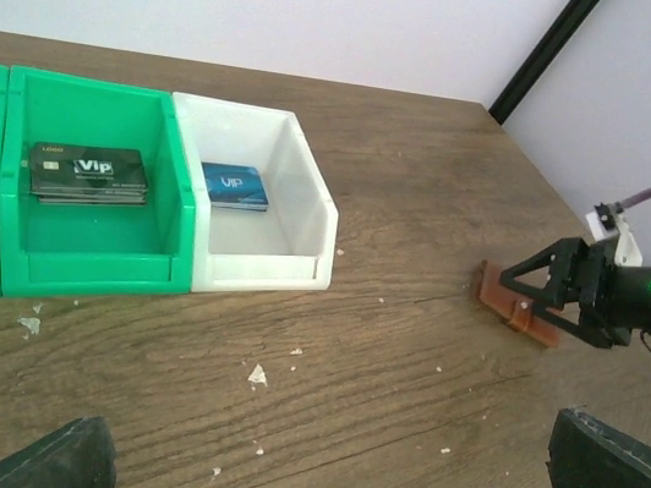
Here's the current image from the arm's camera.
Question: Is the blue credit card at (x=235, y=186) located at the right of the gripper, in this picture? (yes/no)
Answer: No

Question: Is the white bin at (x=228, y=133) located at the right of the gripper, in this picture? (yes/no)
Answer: No

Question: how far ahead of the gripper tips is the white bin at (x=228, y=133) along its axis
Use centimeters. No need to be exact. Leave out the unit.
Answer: 41

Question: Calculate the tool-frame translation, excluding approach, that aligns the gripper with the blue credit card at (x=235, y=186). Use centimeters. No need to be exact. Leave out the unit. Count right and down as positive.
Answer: -10, 6

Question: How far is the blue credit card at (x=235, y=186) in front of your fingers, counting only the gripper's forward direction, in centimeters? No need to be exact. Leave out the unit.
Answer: 40

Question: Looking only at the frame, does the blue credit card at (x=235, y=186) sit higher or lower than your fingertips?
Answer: Higher

